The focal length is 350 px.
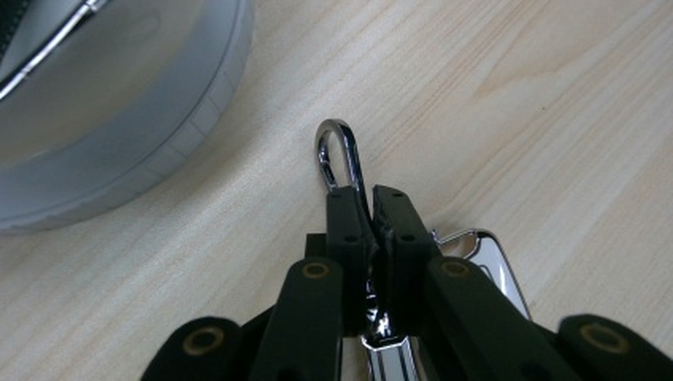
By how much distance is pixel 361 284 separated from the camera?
7.8cm

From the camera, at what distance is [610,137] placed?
0.14 metres

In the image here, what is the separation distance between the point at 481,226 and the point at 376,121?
0.188 ft

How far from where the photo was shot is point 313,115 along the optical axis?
0.13 metres

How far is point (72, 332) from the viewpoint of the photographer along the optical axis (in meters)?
0.11

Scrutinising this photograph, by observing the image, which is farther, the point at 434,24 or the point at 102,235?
the point at 434,24

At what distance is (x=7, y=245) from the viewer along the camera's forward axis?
0.11 m

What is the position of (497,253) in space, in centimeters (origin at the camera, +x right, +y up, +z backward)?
(5.2, -2.0, -11.0)

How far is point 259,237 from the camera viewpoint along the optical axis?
12.1 centimetres

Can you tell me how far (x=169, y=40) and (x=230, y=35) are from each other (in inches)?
1.59

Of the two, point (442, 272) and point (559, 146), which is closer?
point (442, 272)

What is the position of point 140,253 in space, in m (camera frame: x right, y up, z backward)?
(-0.066, -0.021, -0.116)

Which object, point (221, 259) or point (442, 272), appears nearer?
point (442, 272)

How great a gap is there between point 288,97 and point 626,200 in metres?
0.14

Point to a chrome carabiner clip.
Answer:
(342,154)

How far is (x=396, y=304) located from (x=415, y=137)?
0.07 metres

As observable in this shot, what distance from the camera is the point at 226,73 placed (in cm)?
11.4

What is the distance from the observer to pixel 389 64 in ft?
0.43
